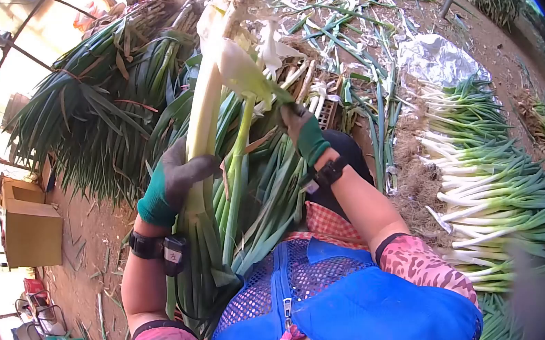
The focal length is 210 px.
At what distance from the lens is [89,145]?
1.878ft

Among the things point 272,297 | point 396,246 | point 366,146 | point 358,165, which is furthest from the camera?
point 366,146

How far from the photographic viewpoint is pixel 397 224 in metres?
0.32

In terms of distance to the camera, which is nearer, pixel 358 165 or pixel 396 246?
pixel 396 246

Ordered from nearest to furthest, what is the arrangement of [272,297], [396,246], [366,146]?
[272,297], [396,246], [366,146]

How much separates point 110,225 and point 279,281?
4.473ft

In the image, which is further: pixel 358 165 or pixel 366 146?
pixel 366 146

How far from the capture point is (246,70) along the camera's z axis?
27.2 centimetres

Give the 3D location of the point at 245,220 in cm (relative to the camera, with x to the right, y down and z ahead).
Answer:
(-6.4, 12.0, 49.3)

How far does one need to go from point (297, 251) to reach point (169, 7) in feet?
3.75

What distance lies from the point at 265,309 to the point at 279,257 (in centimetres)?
12.6

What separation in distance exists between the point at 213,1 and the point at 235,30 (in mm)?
85

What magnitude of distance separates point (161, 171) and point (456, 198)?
2.795 feet

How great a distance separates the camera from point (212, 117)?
28.0 cm

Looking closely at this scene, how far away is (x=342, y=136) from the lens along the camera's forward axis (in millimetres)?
529

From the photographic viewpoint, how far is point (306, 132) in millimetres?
404

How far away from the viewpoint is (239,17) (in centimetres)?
25.0

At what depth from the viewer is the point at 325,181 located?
1.315 feet

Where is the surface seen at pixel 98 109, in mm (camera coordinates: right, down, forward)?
(-585, -216, 519)

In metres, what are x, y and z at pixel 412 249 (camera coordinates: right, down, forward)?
(0.200, 0.109, 0.236)

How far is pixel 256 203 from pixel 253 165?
12.2 cm

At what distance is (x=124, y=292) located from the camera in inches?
9.51

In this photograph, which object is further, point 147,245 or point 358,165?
point 358,165
